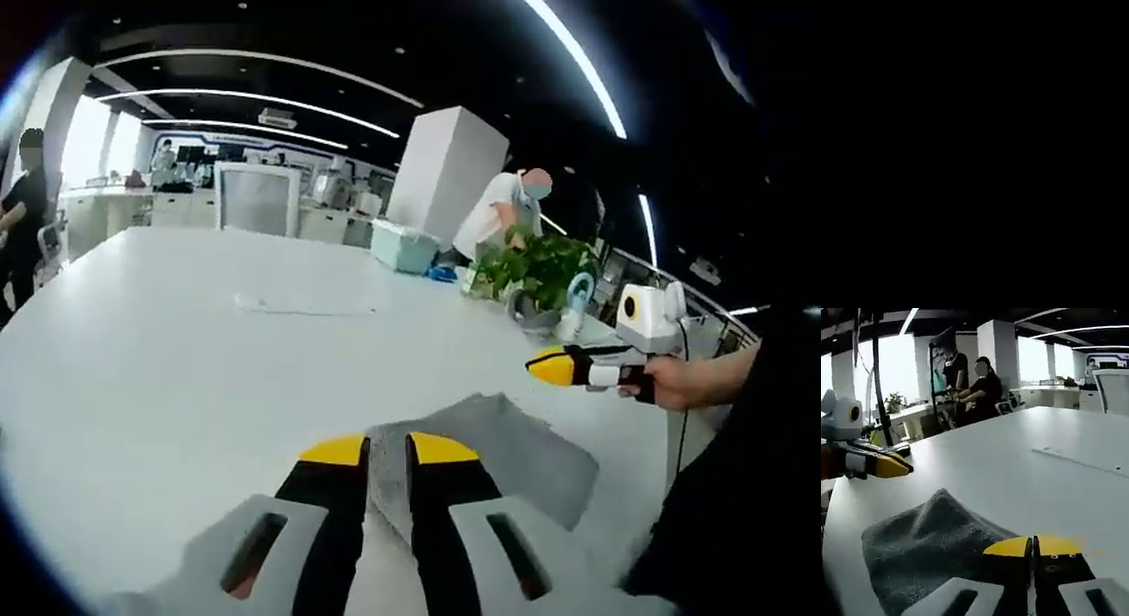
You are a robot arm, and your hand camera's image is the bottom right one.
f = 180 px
So how far away from us is the thin white strip at (1090, 462) in this picture? No need to be exact. Answer: approx. 34 centimetres
Distance of point (881, 518) from the lens? No need to be exact. Answer: approx. 31 centimetres
What's the z-distance of point (1052, 499) from the camera? No need to be exact. Answer: approx. 27 centimetres
please estimate depth for point (918, 388)
No need to be exact. Answer: approx. 414 centimetres
Say how far point (881, 518) is from the thin white strip at (1090, 462). No need to be exact. Answer: approx. 45 centimetres
Range to point (1116, 324)? No need to be exact. Answer: approx. 261 centimetres
Depth to point (1119, 564), please. No need to be exact. Answer: approx. 13 centimetres
